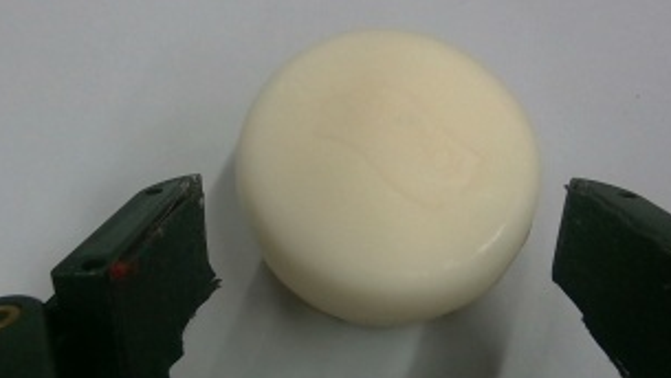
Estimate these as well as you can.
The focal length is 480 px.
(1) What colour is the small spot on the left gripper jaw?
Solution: Red
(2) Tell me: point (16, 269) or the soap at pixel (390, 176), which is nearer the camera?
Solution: the soap at pixel (390, 176)
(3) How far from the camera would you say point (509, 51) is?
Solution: 15.3 cm
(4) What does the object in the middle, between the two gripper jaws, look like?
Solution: A round bar of soap
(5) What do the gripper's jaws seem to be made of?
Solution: Probably hard plastic
